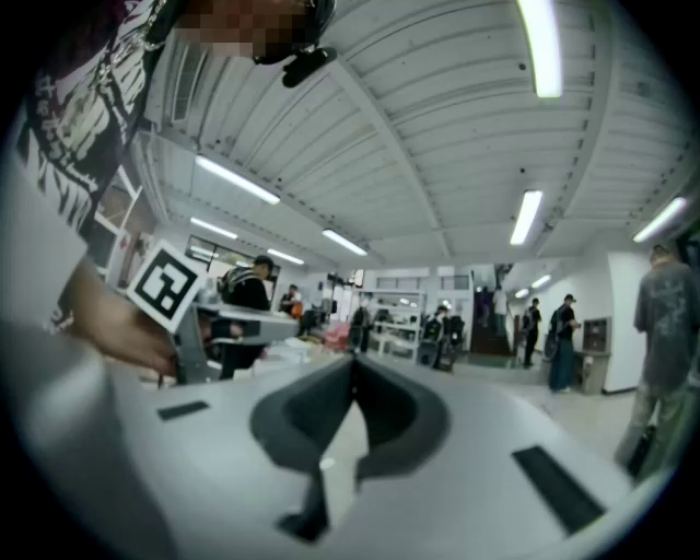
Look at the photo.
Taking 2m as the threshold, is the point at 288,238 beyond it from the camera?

Yes.

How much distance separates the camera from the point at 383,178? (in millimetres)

1915mm.

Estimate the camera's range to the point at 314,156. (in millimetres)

Roughly 1695mm from the viewpoint.

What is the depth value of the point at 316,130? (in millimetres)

The camera is 1343mm from the point at 316,130.

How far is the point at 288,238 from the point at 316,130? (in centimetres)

They're about 335cm apart.

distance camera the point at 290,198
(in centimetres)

The depth is 247cm.

